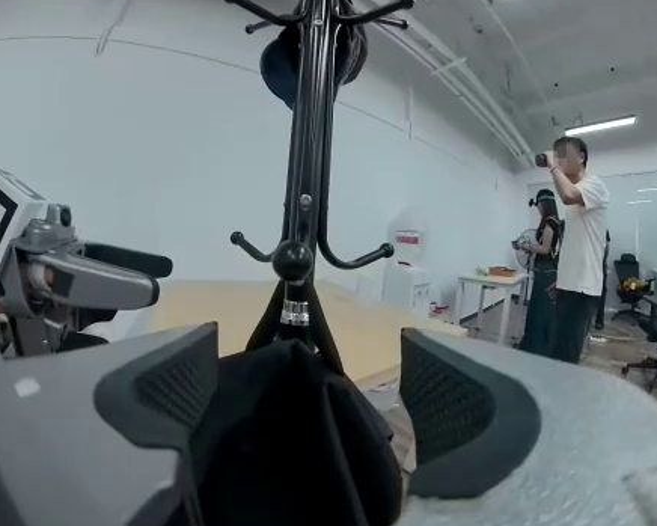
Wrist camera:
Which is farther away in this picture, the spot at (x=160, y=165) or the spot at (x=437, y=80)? The spot at (x=437, y=80)
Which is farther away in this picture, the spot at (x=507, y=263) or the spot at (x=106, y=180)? The spot at (x=507, y=263)
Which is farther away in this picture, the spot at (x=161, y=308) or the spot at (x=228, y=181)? The spot at (x=228, y=181)
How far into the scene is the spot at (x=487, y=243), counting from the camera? 3152 mm
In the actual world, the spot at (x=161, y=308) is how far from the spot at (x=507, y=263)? 5037 mm
